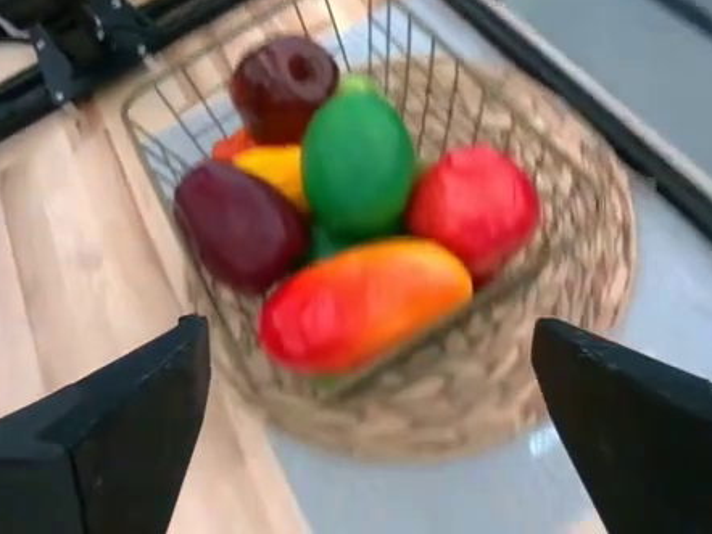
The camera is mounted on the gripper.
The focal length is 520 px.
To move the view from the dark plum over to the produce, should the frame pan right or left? right
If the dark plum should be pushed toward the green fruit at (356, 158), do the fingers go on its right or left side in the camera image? left
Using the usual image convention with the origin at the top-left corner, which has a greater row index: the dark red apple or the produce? the produce
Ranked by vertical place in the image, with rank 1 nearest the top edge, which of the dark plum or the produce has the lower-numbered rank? the dark plum
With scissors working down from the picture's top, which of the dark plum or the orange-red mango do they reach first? the dark plum
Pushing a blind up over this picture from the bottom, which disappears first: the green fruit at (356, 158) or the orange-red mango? the orange-red mango
